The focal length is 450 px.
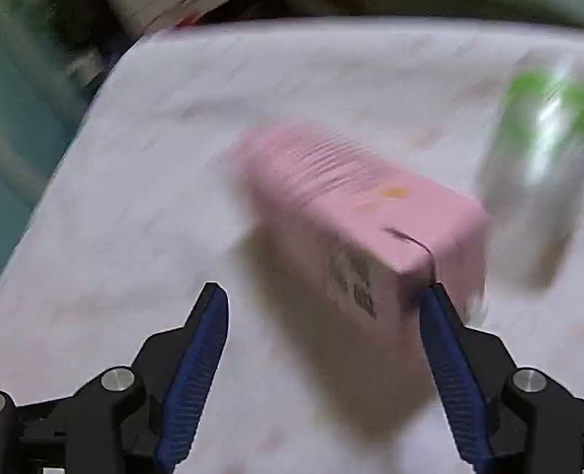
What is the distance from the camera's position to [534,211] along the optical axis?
0.18m

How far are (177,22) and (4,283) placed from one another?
156.0cm

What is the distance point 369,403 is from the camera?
0.17 meters

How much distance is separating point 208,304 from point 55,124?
4.971ft

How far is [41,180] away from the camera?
93.4cm

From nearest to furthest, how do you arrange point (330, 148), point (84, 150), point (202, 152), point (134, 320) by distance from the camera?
1. point (330, 148)
2. point (134, 320)
3. point (202, 152)
4. point (84, 150)

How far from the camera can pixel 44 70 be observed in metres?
1.32

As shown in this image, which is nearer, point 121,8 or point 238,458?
point 238,458

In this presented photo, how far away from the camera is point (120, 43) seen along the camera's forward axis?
5.676 feet

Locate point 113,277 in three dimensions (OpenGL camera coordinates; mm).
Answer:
(-111, -27, -261)

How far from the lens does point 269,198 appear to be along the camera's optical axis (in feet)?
0.59

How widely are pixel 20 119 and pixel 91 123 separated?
0.98m

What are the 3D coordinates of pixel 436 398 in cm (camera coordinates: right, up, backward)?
(5.7, -6.7, -16.7)

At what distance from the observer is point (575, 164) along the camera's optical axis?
0.500 ft

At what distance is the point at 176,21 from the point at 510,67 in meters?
1.66

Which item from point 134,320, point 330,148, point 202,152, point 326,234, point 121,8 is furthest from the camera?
point 121,8

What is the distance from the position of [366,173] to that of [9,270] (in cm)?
29.9

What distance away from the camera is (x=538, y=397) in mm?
69

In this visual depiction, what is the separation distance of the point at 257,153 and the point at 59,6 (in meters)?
1.98

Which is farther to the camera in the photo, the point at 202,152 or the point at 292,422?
the point at 202,152

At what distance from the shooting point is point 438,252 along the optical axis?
0.12m

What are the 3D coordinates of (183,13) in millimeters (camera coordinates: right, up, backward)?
(-450, 882, -1594)
